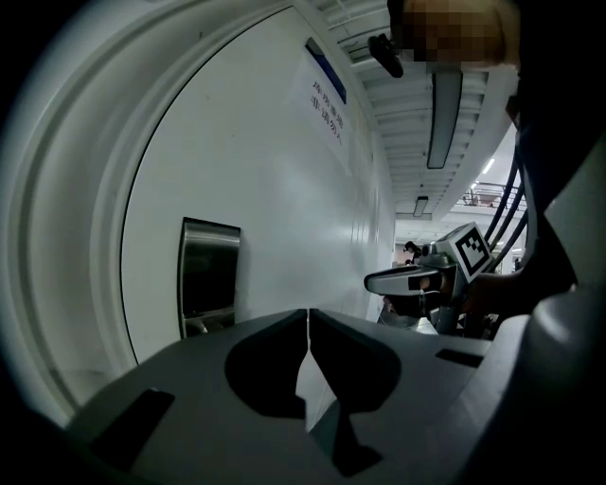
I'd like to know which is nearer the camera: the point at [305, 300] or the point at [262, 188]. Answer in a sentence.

Pretty sure it's the point at [262, 188].

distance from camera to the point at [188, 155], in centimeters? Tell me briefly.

Around 11.6 centimeters.

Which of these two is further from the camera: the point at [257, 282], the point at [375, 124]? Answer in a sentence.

The point at [375, 124] sits farther back.

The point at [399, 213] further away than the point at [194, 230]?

Yep

